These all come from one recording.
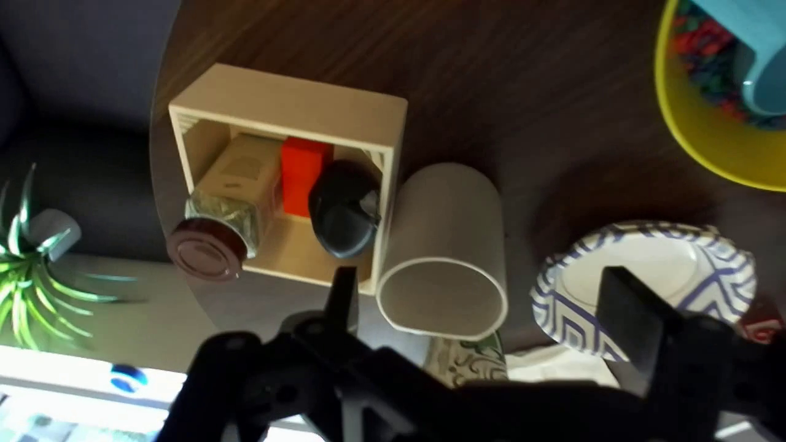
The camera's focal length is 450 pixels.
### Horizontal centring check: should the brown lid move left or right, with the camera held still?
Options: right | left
right

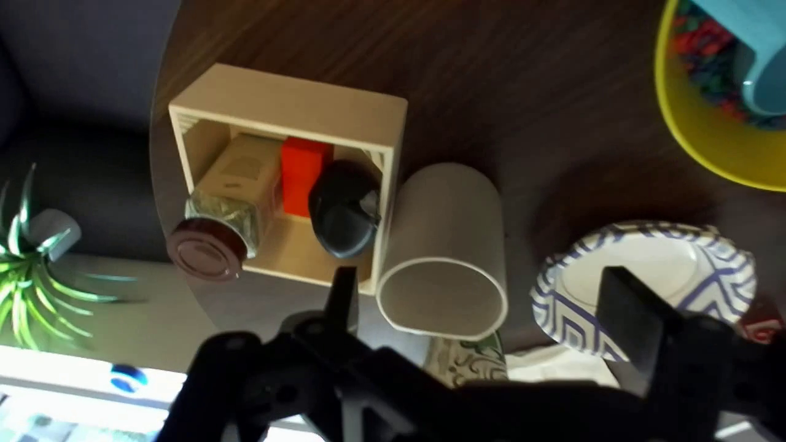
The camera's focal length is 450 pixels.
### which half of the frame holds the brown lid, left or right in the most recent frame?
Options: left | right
left

